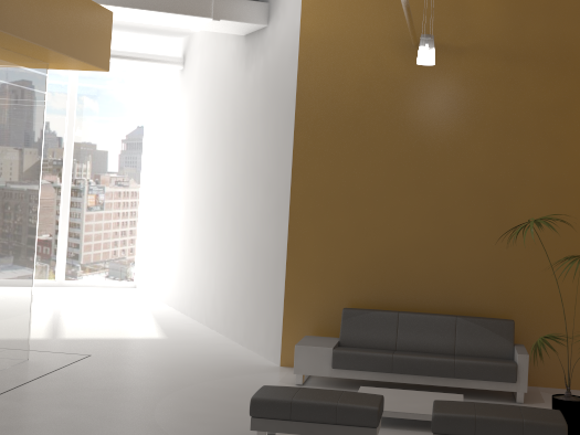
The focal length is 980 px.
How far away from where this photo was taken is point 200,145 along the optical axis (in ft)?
49.6

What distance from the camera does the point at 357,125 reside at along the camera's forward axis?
1121cm

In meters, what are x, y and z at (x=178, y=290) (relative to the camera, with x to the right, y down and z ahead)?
(-1.78, 1.17, 15.94)

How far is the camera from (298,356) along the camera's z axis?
10322 millimetres

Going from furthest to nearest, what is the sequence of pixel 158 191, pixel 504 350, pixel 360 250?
pixel 158 191 → pixel 360 250 → pixel 504 350

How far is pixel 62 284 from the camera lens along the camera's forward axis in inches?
726

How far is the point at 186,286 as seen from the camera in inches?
610

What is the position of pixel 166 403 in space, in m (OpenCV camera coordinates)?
(-1.14, 1.71, 9.22)

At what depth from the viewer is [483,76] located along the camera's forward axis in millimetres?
10966

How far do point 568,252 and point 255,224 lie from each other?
3902 millimetres

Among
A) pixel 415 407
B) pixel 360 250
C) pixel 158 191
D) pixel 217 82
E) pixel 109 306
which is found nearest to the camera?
pixel 415 407

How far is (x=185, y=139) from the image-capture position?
16.0 metres

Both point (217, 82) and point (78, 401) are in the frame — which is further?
point (217, 82)

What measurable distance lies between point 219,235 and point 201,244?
0.91 m

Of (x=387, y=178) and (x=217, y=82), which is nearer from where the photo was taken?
(x=387, y=178)

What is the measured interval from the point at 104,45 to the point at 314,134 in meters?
2.60

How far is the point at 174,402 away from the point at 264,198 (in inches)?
141

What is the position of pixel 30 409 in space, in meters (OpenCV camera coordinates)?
(-2.25, 1.66, 8.75)

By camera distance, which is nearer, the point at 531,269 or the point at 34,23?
the point at 34,23

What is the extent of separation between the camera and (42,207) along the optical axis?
60.0 ft

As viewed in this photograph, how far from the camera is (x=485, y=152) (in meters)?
11.0

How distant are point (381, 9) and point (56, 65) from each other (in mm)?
3750

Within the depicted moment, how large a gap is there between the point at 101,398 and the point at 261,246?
3482mm
